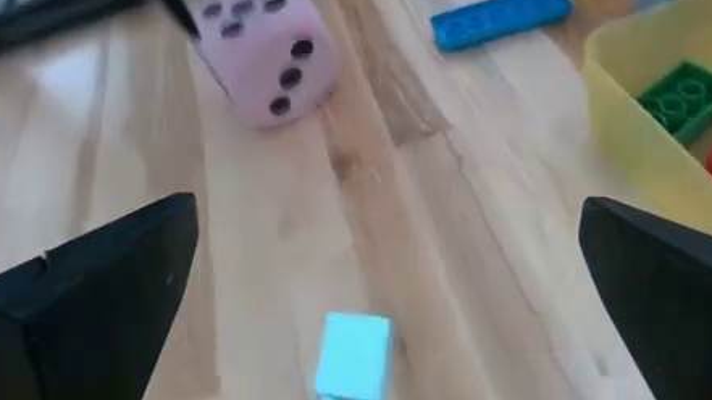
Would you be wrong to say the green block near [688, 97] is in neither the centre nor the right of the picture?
Yes.

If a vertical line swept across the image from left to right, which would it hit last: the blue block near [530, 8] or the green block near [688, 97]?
The green block.

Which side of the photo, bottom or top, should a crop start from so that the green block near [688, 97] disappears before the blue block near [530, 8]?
Bottom.

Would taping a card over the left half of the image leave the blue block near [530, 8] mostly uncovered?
Yes.

